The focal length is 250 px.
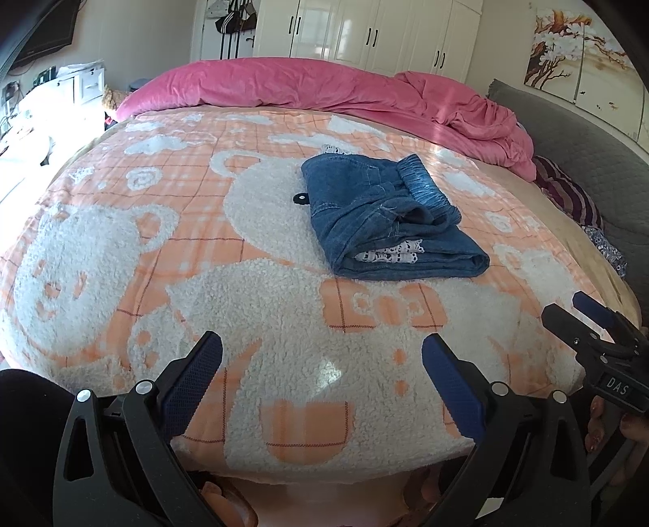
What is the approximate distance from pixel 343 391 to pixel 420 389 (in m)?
0.055

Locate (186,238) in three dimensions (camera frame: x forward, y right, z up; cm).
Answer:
(20.3, -12.4, 2.6)

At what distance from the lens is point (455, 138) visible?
712 mm

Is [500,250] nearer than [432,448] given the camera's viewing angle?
No

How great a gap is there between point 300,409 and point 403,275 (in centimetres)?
13.7

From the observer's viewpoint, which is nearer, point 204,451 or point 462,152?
point 204,451

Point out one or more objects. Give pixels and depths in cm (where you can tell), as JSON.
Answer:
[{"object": "folded blue denim pants", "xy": [385, 219], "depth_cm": 18.3}, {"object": "grey padded headboard", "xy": [588, 134]}]

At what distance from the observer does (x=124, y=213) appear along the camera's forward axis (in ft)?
0.686

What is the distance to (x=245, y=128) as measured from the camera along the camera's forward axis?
0.455 m

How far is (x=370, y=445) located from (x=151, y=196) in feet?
1.091

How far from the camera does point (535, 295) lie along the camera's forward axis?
0.222 metres

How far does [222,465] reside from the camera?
11.0 centimetres

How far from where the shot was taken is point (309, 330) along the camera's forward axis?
0.541 ft

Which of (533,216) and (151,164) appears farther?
(533,216)

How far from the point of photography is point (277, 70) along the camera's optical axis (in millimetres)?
647

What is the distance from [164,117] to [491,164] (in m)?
1.165

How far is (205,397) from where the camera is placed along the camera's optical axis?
4.97 inches

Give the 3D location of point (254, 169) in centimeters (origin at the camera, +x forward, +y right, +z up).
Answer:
(32.2, -9.5, 13.7)
